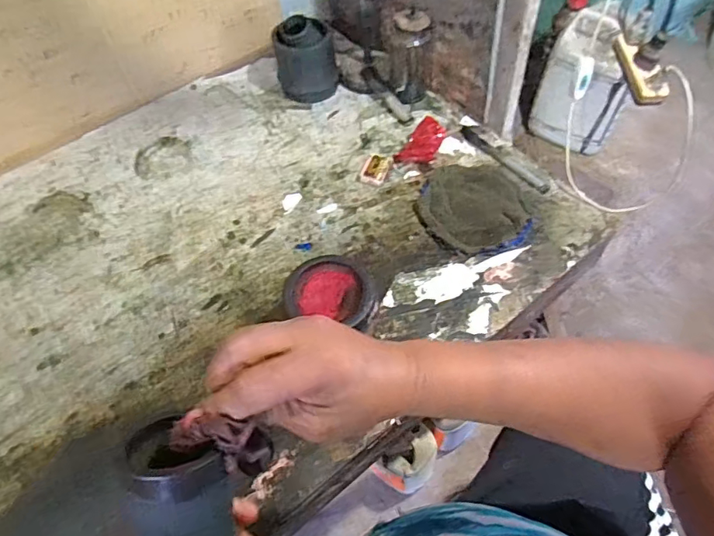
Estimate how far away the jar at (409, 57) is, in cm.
85.6
